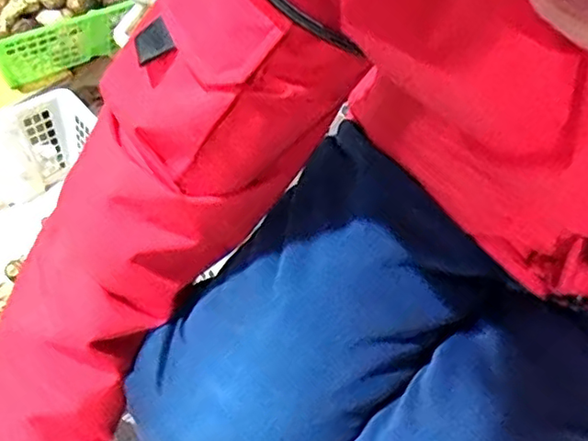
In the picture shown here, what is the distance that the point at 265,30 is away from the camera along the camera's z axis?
0.27 metres

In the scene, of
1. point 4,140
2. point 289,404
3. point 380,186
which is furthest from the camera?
point 4,140

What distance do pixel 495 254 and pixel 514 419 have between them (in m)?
0.13

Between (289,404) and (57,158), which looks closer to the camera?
(289,404)

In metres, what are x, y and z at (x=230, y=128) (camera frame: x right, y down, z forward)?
(-0.032, -0.046, 0.292)

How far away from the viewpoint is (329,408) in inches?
12.72

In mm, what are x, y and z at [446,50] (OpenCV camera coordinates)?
(56, -63, 229)

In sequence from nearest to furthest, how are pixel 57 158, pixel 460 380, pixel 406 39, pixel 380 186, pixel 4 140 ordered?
pixel 406 39 < pixel 460 380 < pixel 380 186 < pixel 4 140 < pixel 57 158

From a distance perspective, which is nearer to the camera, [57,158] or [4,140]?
[4,140]

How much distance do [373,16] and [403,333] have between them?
199mm

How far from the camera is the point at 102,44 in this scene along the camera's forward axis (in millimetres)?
951

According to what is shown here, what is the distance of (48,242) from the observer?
0.35 metres

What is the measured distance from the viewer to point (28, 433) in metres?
0.33

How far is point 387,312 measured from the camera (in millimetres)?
354

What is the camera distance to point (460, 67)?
23.2cm

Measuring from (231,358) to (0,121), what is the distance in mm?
674

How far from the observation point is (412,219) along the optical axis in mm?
411

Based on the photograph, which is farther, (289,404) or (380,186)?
(380,186)

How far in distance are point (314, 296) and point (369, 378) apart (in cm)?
5.6

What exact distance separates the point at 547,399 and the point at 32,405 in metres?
0.29

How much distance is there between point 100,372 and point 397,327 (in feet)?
0.59

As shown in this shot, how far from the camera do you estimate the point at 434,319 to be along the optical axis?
14.84 inches

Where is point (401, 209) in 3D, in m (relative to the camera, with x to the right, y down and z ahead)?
(0.072, -0.007, 0.411)
